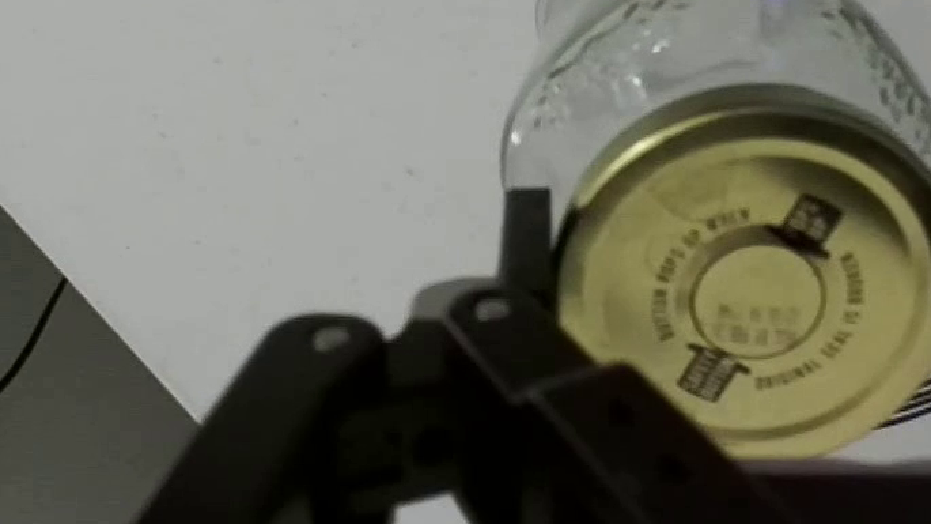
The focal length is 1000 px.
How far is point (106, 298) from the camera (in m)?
0.377
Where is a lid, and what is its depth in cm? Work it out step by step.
Position in the image: (754, 244)
Edge pixels: (605, 153), (928, 374)
Apparent span = sqrt((928 - 605)^2 + (374 - 153)^2) = 391 px
Actual span: about 6.4 cm
Distance from the camera = focal length * actual span / apparent span = 1000 * 6.4 / 391 = 16.4 cm
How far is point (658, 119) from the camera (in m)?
0.159
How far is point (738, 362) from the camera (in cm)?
16.5
